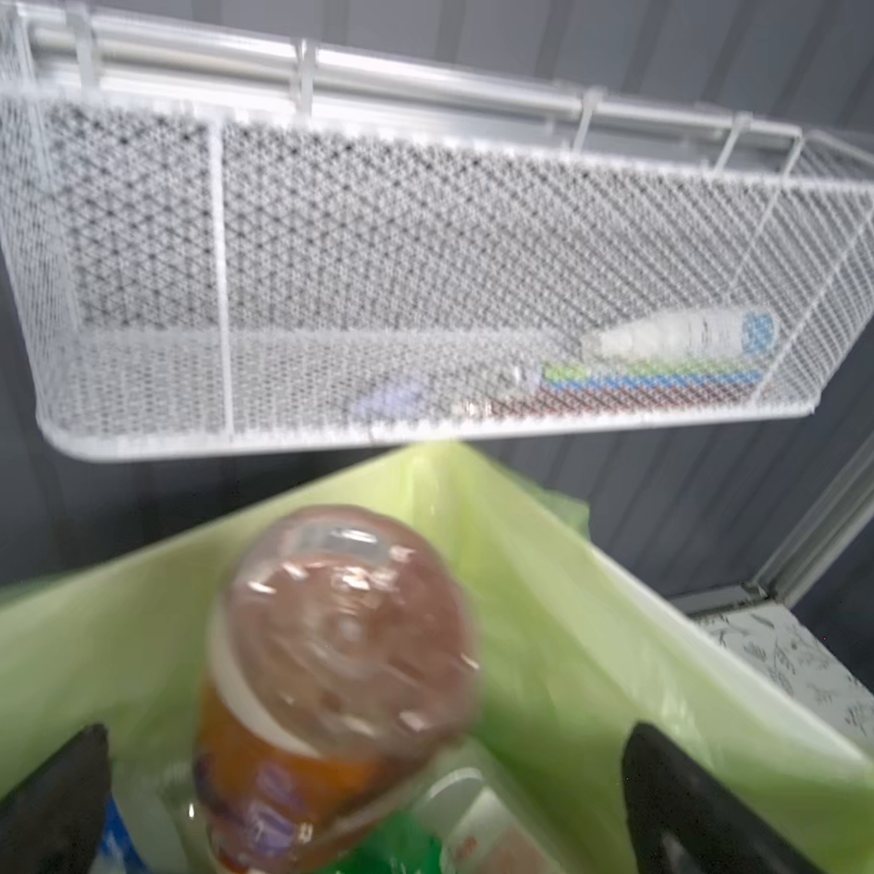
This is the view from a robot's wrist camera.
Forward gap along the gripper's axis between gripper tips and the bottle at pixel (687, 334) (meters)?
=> 0.216 metres
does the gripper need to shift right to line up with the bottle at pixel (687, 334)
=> yep
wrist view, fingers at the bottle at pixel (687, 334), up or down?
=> up
